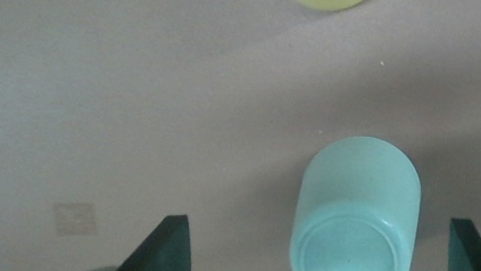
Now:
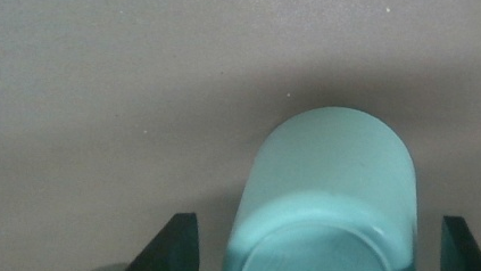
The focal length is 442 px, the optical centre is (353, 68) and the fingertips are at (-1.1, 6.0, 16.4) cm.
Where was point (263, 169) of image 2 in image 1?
[308, 185]
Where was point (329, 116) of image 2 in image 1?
[349, 144]
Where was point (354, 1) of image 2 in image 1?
[357, 59]
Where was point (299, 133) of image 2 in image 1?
[330, 159]
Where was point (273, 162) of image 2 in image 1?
[314, 181]
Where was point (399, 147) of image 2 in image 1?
[404, 162]
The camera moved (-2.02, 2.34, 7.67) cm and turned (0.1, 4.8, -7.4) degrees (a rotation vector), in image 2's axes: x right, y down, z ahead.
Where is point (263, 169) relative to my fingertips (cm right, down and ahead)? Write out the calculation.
Match in image 1: (308, 185)
Lens distortion: small
Without the rotation = (308, 185) rotated by (-0.1, -4.8, 7.4) degrees = (255, 178)
Shift in y = 178 − 169 = 9 px, too small to triangulate
Depth ≈ 16.2 cm
Right of the camera = (x − centre x) × depth ÷ focal length = (263 − 353) × 16.2 ÷ 442 = -3.3 cm
Down from the camera = (y − centre y) × depth ÷ focal length = (169 − 68) × 16.2 ÷ 442 = 3.7 cm
From the fingertips = (right, down, depth) − fingertips = (-3.3, 3.7, 16.2) − (-1.1, 6.0, 16.4) = (-2.2, -2.3, -0.2) cm
If I closed now, would that point be between the fingertips? no
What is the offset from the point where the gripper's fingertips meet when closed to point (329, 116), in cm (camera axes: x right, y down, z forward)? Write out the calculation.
Match in image 1: (349, 144)
Lens distortion: small
Without the rotation = (349, 144) rotated by (-0.1, -4.8, 7.4) degrees = (302, 142)
Shift in x = 302 − 329 = -27 px
Pixels from centre = 302 − 353 = -51 px
Depth = (focal length × move right − pixels from centre × move ahead) ÷ shift = (442 × (-2.02) − (-51) × 7.67) ÷ (-27) = (-892.84 − (-391.17)) ÷ (-27) = -501.67 ÷ (-27) = 18.6 cm
Right of the camera = (x − centre x) × depth ÷ focal length = (329 − 353) × 18.6 ÷ 442 = -1.0 cm
Down from the camera = (y − centre y) × depth ÷ focal length = (116 − 68) × 18.6 ÷ 442 = 2.0 cm
From the fingertips = (right, down, depth) − fingertips = (-1.0, 2.0, 18.6) − (-1.1, 6.0, 16.4) = (0.1, -4.0, 2.2) cm
If I closed now, would that point be between the fingertips? no
